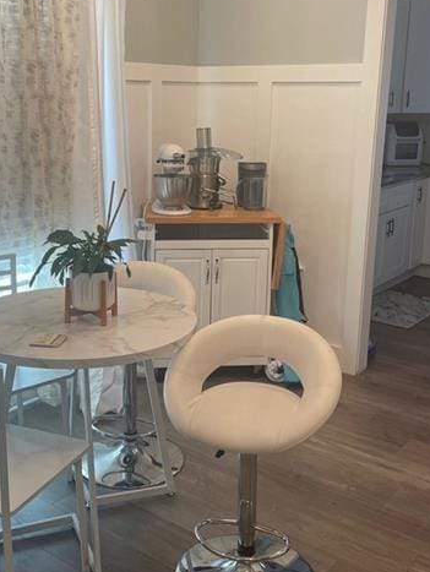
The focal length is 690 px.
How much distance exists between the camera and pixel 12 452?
2174 mm

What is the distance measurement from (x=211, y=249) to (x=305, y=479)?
1.34 m

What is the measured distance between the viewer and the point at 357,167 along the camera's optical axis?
3745mm

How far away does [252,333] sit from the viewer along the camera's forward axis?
7.71ft

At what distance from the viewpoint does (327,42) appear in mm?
3709

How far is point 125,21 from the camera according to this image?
361cm

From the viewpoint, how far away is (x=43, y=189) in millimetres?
3253

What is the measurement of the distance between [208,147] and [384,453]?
188 cm

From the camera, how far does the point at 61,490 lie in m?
2.85

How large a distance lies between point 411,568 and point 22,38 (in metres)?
2.66

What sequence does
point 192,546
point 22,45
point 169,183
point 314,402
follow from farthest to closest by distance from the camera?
point 169,183 > point 22,45 > point 192,546 > point 314,402

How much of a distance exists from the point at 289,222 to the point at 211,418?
2.17 m

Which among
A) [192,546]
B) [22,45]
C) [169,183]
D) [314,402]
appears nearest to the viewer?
[314,402]

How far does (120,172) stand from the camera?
3531mm

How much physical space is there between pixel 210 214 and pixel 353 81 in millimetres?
1047

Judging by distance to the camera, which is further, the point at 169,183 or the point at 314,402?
the point at 169,183

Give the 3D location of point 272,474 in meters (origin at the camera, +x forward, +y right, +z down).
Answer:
(2.99, 0.25, 0.81)

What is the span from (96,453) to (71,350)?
1119mm

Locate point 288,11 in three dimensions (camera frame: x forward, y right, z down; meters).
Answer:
(3.80, 0.41, -1.54)

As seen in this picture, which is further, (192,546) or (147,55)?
(147,55)

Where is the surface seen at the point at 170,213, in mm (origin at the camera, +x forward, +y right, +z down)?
(3691, -239, -392)

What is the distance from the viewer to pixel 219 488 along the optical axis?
9.49 feet

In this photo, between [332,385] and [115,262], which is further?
[115,262]
